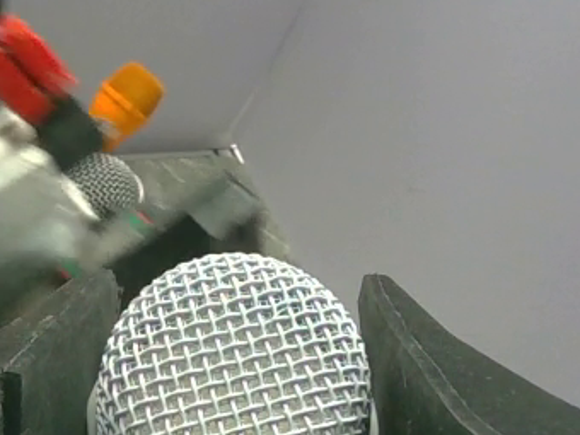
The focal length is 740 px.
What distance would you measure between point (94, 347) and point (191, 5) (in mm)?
856

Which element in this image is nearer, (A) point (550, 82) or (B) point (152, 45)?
(A) point (550, 82)

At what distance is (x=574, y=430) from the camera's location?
0.233 feet

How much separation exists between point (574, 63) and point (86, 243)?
63.5 centimetres

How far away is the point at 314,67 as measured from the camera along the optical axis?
1.013 meters

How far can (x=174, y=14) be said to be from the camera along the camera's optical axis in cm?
92.2

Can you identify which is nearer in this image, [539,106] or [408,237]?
[539,106]

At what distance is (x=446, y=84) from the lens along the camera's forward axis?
0.846 m

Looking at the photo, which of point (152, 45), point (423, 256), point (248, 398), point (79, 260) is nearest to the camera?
point (248, 398)

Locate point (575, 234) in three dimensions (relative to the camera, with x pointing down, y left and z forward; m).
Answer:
(0.016, -0.280, 0.737)

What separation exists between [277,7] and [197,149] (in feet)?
0.888

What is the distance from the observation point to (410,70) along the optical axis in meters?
0.883

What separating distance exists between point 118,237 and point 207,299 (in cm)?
10.1

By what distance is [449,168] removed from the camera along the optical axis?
0.848 meters

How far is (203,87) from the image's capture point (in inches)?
41.57

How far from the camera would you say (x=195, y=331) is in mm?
115

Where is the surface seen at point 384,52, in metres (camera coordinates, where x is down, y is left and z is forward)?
(-0.205, -0.116, 0.914)

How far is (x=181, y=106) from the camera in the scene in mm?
1064

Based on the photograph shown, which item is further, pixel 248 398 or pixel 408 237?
pixel 408 237

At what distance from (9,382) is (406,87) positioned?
84.0 cm

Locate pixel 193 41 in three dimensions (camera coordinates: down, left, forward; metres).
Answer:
(-0.235, 0.129, 0.977)

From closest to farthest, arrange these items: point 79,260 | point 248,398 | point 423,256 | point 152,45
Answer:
point 248,398 < point 79,260 < point 423,256 < point 152,45

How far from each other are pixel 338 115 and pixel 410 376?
89.9cm
